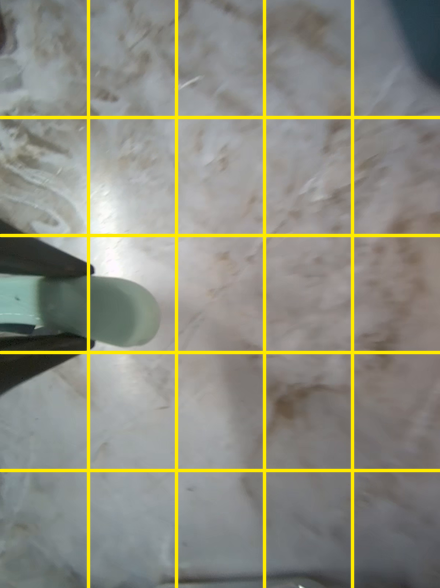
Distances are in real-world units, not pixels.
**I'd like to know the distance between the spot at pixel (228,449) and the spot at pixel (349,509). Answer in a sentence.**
From the spot at pixel (228,449) to the spot at pixel (349,509) it is 7.0 centimeters.

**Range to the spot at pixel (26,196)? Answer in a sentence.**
The spot at pixel (26,196) has a depth from the camera of 18.3 centimeters.

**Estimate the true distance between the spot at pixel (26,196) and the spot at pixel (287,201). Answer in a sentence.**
The Euclidean distance from the spot at pixel (26,196) to the spot at pixel (287,201) measures 17.2 centimeters.

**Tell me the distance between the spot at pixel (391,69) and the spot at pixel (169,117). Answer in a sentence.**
A string stretched from the spot at pixel (391,69) to the spot at pixel (169,117) would measure 12.5 centimeters.

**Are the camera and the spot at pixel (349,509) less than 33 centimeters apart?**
Yes

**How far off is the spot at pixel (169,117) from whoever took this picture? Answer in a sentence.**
The range from the camera to the spot at pixel (169,117) is 16.9 centimeters.

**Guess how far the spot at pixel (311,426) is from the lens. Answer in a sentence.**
From the lens, the spot at pixel (311,426) is about 14.0 centimeters away.

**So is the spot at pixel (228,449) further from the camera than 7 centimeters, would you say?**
Yes

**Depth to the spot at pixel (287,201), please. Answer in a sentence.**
Measured from the camera, the spot at pixel (287,201) is 15.2 centimeters away.

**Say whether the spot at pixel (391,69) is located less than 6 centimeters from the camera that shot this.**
No

